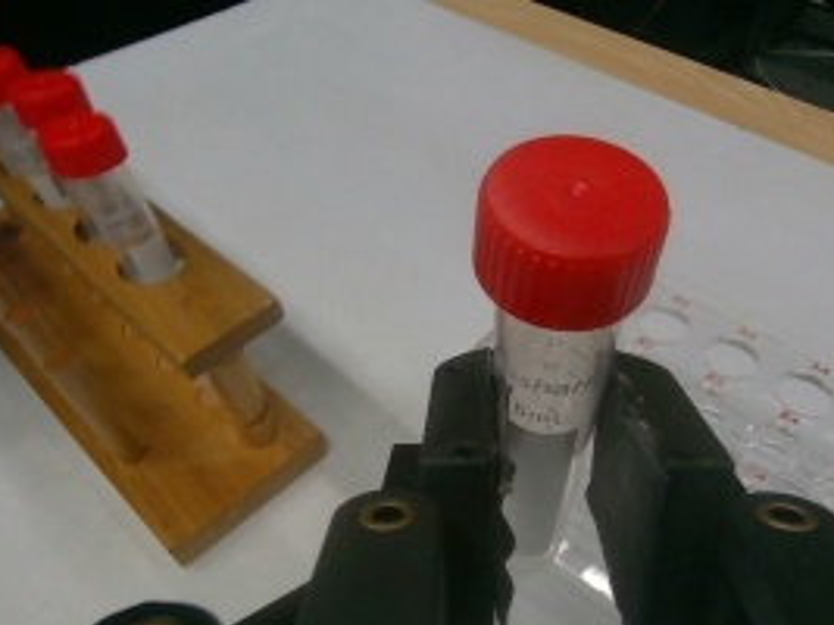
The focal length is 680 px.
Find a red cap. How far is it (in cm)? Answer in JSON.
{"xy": [576, 201], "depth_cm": 6.1}
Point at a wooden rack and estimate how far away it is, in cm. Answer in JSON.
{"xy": [123, 351], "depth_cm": 29.0}
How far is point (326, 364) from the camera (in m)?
0.305
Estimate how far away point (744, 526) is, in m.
0.069
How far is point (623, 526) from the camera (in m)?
0.084
